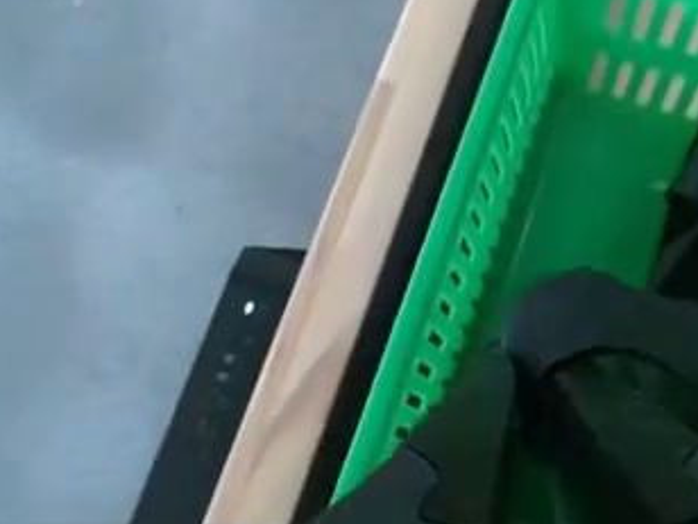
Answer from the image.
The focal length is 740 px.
1. Check whether the distance from the camera to pixel (171, 89) exceeds 700 millimetres. (yes/no)
Yes
2. More than 800 millimetres between the camera and pixel (225, 96)? (yes/no)
Yes
3. Guess how far pixel (347, 35) is from the lens. [millimetres] Number only.
1211
4. how far between pixel (495, 495) and pixel (277, 168)
[millimetres] Number only.
1126
